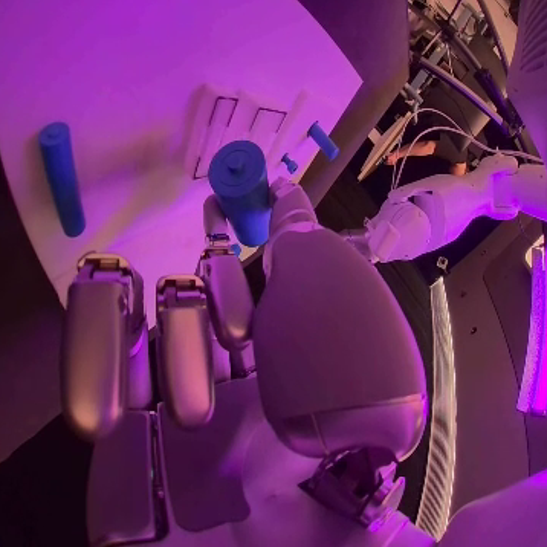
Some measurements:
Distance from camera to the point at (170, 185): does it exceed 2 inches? Yes.
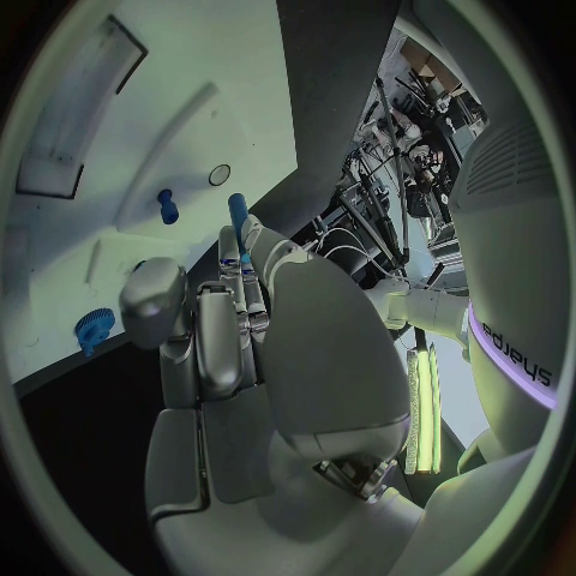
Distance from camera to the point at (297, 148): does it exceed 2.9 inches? Yes.
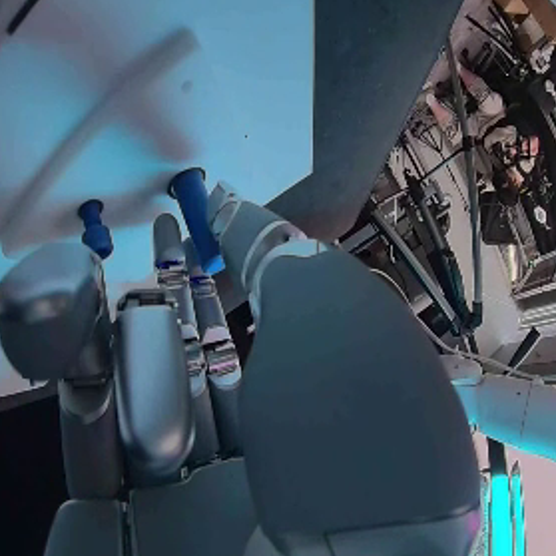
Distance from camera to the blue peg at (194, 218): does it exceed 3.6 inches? Yes.
